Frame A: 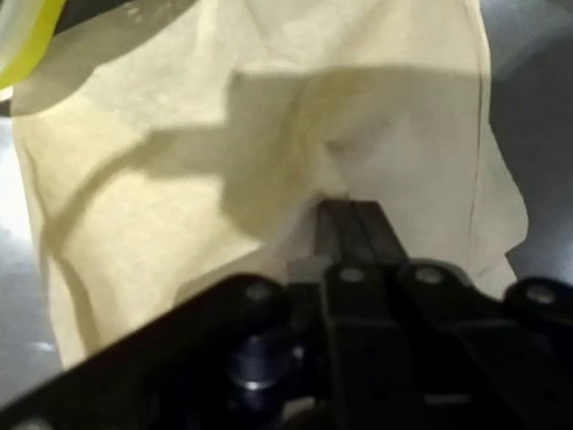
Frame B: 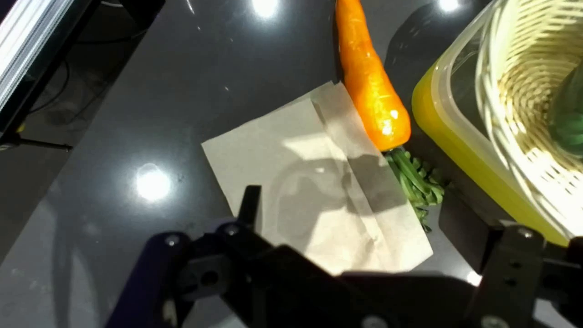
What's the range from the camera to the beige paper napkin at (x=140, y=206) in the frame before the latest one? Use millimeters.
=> 218 mm or so.
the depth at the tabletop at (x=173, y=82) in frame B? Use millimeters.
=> It's 259 mm away.
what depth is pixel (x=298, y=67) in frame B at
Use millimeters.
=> It's 265 mm away.
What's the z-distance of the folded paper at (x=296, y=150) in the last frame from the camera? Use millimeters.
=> Around 245 mm.
